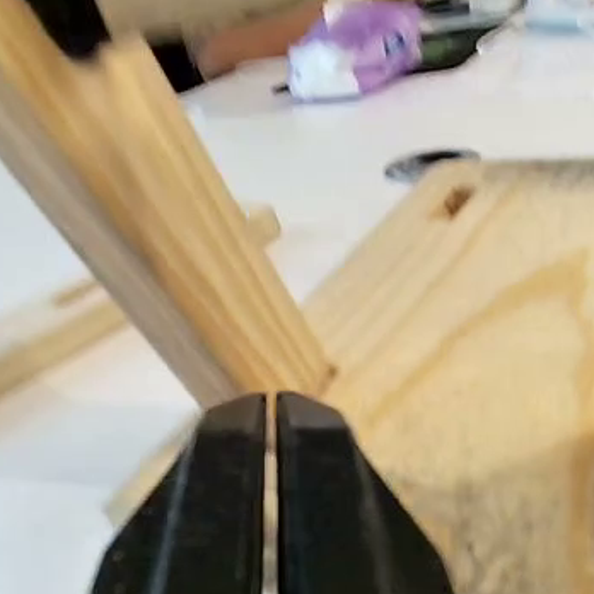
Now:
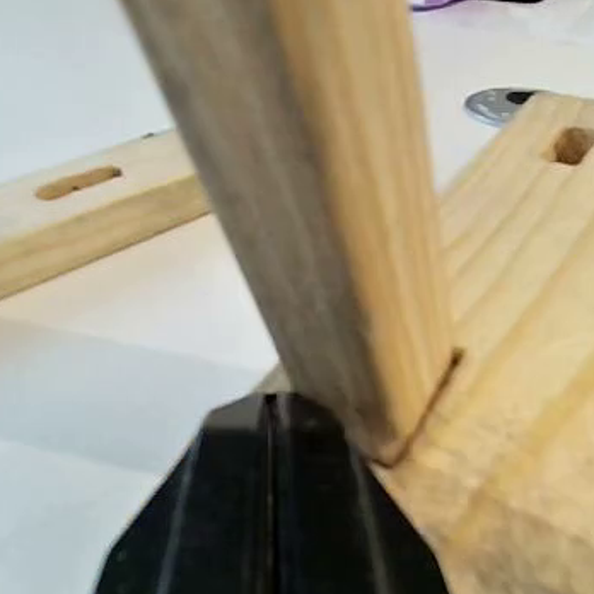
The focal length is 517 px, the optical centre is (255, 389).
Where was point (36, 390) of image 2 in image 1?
[56, 438]
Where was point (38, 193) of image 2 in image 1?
[48, 300]
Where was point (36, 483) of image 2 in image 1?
[58, 499]
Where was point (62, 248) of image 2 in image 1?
[68, 336]
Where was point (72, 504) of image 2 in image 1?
[83, 507]
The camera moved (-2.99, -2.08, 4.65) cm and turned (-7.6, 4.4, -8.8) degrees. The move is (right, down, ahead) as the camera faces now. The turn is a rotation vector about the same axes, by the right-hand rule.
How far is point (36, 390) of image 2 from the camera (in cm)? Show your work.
Same point in image 1: (56, 438)
Lens distortion: small
Without the rotation = (56, 438) rotated by (7.6, -4.4, 8.8) degrees = (9, 335)
Shift in y = 335 − 390 = -55 px
Pixels from centre = 335 − 389 = -54 px
Depth = (focal length × move down − pixels from centre × move ahead) / shift = (517 × (-2.08) − (-54) × 4.65) / (-55) = (-1075.36 − (-251.1)) / (-55) = -824.26 / (-55) = 15.0 cm
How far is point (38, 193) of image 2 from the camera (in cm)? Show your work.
Same point in image 1: (48, 300)
Lens distortion: small
Without the rotation = (48, 300) rotated by (7.6, -4.4, 8.8) degrees = (15, 187)
Shift in x = 15 − 38 = -23 px
Pixels from centre = 15 − 255 = -240 px
Depth = (focal length × move right − pixels from centre × move ahead) / shift = (517 × (-2.99) − (-240) × 4.65) / (-23) = (-1545.83 − (-1116)) / (-23) = -429.83 / (-23) = 18.7 cm
